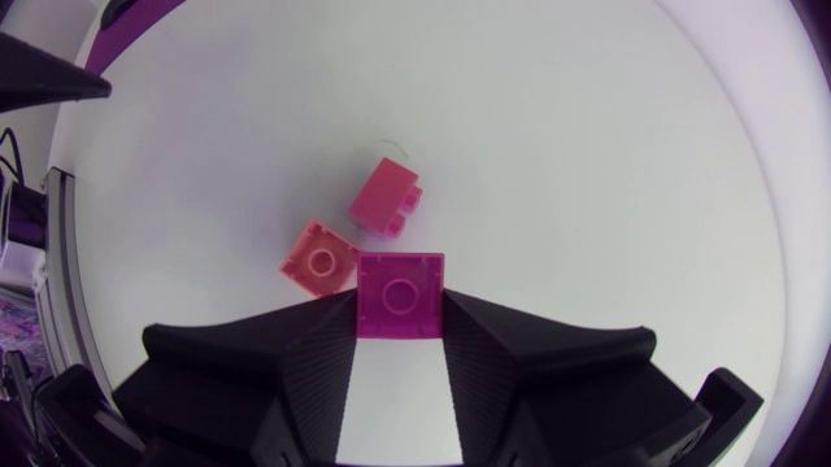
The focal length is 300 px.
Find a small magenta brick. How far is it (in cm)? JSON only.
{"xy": [400, 288], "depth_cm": 10.6}
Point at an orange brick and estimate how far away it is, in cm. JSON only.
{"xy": [320, 260], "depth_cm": 13.7}
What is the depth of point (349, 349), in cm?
9.3
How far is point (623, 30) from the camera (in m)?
0.215
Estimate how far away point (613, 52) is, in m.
0.203
